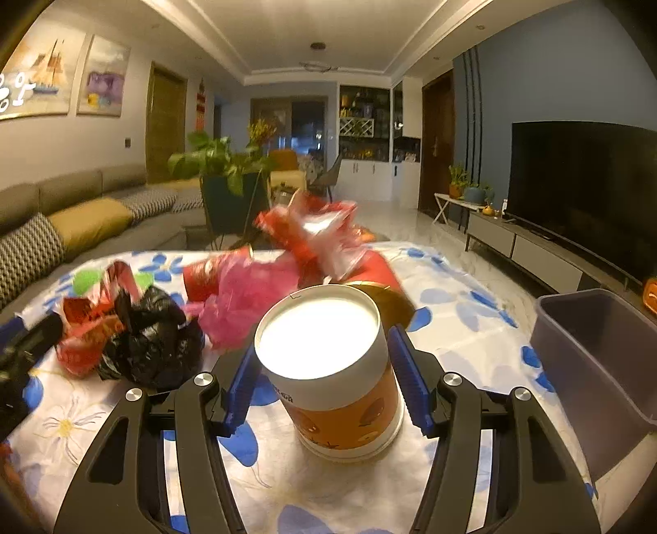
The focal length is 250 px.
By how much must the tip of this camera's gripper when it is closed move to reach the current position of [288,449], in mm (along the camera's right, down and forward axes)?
(-26, 79, 2)

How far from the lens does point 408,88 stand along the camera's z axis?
3498 millimetres

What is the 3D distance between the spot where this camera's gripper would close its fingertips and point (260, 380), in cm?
9.3

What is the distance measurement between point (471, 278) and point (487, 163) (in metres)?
2.701

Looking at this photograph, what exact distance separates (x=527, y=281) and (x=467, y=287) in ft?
6.180

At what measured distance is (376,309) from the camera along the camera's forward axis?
0.100 meters

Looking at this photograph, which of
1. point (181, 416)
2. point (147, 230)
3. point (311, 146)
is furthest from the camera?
point (311, 146)

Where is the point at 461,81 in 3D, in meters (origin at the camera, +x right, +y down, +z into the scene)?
(1.735, -2.435, 2.275)

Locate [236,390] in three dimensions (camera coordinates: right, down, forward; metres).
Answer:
(-0.030, 0.039, 0.072)

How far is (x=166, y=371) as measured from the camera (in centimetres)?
15.2

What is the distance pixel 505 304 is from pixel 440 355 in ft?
5.022

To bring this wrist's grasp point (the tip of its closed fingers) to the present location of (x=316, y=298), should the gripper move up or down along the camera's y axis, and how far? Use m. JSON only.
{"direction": "up", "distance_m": 0.023}

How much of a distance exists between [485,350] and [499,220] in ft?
6.930

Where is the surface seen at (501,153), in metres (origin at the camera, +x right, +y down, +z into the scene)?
(1.759, -1.182, 1.930)

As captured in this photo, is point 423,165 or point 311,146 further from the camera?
point 311,146

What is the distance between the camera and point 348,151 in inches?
180.33

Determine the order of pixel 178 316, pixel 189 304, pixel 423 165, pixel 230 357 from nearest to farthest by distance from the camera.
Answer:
pixel 230 357, pixel 178 316, pixel 189 304, pixel 423 165

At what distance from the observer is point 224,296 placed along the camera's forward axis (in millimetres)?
170

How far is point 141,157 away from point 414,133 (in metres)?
4.185

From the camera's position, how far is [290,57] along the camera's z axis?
310.7cm

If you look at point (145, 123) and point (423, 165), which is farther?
point (423, 165)

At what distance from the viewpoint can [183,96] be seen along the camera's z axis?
2.533 meters

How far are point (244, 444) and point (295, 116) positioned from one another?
5.282 m

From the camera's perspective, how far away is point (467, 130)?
2.475m

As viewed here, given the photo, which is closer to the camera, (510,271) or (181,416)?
(181,416)

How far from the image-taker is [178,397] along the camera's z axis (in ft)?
0.201

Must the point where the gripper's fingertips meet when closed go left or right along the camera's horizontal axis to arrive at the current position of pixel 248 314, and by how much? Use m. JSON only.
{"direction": "left", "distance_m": 0.058}
